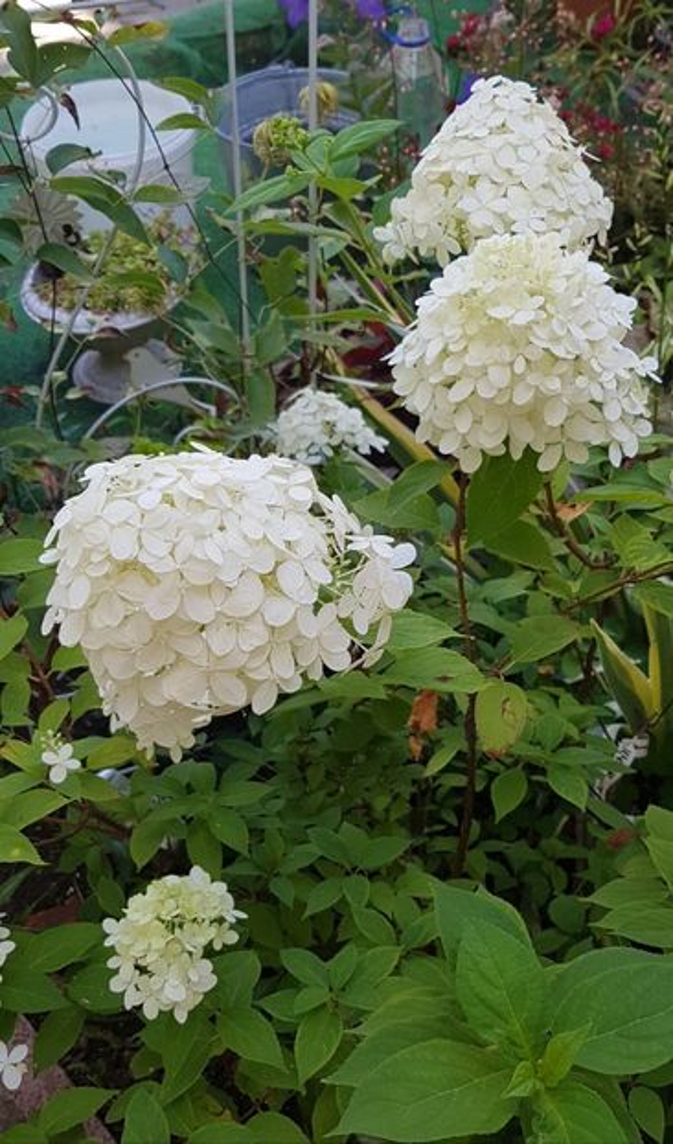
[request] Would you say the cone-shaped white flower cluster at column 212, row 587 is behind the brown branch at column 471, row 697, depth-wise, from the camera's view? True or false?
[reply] False.
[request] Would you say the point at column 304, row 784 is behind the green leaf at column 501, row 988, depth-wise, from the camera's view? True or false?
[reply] True.
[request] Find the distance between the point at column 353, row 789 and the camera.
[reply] 117.7 cm.
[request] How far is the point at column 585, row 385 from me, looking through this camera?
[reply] 92.6 cm.
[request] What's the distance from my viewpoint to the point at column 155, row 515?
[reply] 85.4 cm.
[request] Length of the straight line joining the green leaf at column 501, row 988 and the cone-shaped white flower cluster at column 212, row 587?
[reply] 22.4 cm.
